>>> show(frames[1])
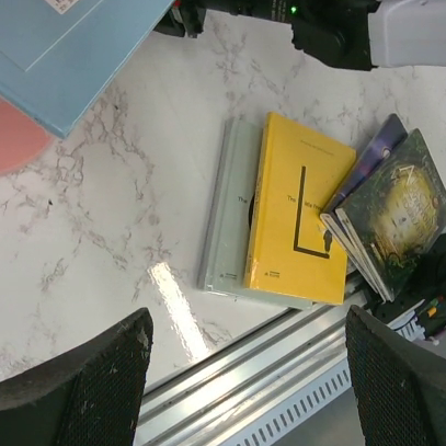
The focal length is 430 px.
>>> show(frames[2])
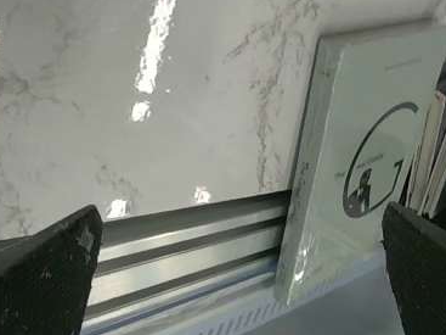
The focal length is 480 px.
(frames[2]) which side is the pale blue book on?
right
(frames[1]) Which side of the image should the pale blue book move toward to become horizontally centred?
right
